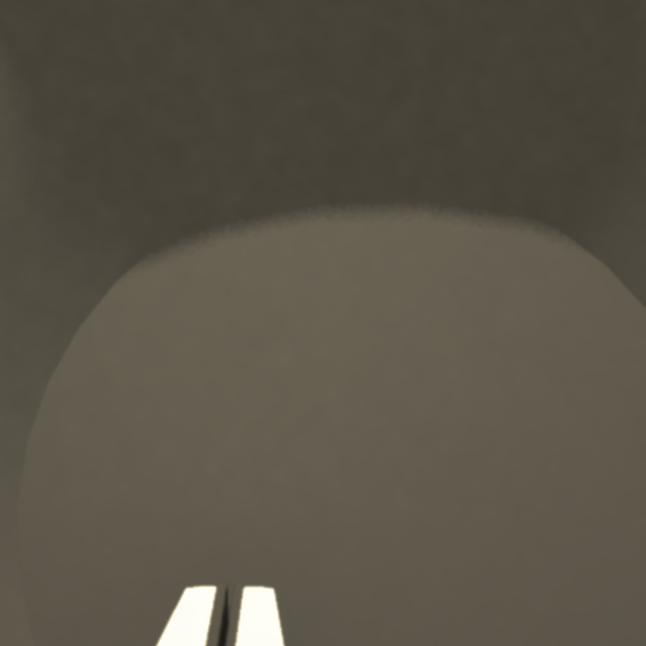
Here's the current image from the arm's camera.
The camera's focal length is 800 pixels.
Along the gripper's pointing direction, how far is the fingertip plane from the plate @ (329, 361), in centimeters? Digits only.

2.2

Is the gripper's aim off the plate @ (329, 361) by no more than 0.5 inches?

nope

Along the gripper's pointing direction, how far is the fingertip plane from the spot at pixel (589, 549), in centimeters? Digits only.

1.1

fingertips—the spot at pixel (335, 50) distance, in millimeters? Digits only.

73

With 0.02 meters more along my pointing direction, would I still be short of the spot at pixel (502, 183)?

yep

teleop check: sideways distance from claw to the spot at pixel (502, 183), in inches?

right by 1.4

